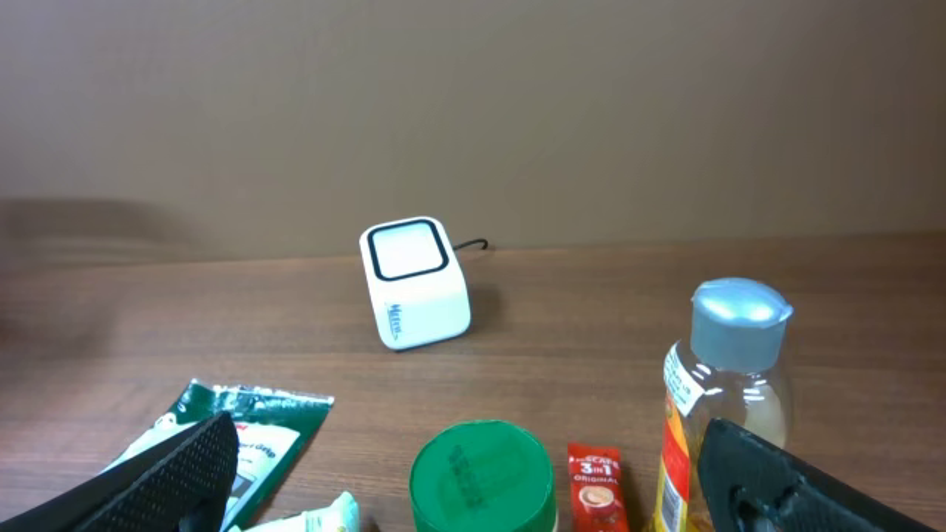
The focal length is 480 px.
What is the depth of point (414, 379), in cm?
41.4
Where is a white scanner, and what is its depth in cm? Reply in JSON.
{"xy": [408, 257], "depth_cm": 46.7}
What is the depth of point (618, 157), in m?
0.566
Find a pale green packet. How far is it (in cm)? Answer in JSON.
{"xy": [277, 415], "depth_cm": 38.3}
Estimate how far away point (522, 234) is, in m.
0.627
